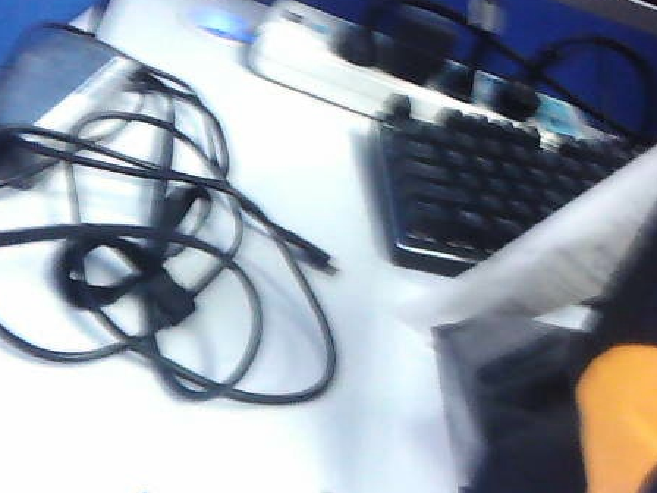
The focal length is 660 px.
- Looking at this photo, what's the depth of the spot at pixel (56, 222)?
- 30.1 cm
- Measured from the camera, is the spot at pixel (167, 82) farther than the spot at pixel (342, 391)? (yes/no)
- yes
- How far does the camera sit from the spot at pixel (82, 435)?
- 22.8 cm
- distance from camera to the spot at pixel (122, 119)?
- 37.1 cm
- The spot at pixel (462, 154): more than 20 cm from the lens or not? (yes/no)
- yes
- Estimate the distance that separates the spot at pixel (122, 119) and the spot at pixel (376, 113).
- 18.9 cm
- In this picture, how far from the camera is the spot at pixel (376, 113)?
- 48.2 cm
